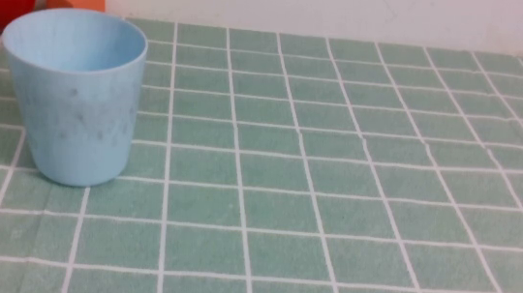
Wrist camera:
<question>What's the end-to-end length of the cup (meters)? Digits only.</question>
<answer>0.106</answer>
<question>How far does the camera sit from the cup (meters)? Digits only.</question>
<answer>0.315</answer>
<question>How wide do my fingers need to spread to hold the cup (meters)? Digits only.</question>
<answer>0.071</answer>
